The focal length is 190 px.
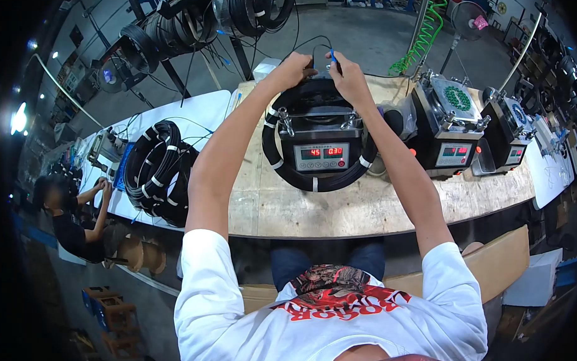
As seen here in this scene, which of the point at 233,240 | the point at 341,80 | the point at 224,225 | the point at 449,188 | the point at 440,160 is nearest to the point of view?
the point at 224,225

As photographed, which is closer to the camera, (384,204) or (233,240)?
(384,204)

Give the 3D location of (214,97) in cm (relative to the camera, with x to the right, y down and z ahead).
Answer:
(-43.0, -46.0, 96.3)

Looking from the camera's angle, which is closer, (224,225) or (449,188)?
(224,225)

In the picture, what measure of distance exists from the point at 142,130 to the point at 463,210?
1.81m

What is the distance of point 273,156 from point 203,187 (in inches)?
10.72

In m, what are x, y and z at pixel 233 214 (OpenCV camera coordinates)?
(-0.200, 0.123, 0.673)

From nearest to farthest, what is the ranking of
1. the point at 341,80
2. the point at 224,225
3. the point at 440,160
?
the point at 224,225
the point at 341,80
the point at 440,160

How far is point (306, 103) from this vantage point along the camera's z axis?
17.56 inches

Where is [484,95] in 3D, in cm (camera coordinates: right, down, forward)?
(117.0, -49.0, 60.4)

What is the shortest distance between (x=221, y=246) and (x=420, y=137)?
2.131ft

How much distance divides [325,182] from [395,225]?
290 mm

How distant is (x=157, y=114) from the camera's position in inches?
39.84

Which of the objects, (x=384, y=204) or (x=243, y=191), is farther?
(x=243, y=191)

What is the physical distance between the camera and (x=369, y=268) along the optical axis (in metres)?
0.59

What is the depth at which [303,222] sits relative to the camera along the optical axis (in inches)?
24.55

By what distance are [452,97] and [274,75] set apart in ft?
1.73

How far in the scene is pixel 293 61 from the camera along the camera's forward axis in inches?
14.25

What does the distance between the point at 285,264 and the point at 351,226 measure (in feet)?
0.91

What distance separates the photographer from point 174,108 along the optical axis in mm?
996

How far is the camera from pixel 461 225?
3.024 ft

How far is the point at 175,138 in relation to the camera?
538 mm

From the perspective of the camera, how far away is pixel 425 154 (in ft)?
1.69
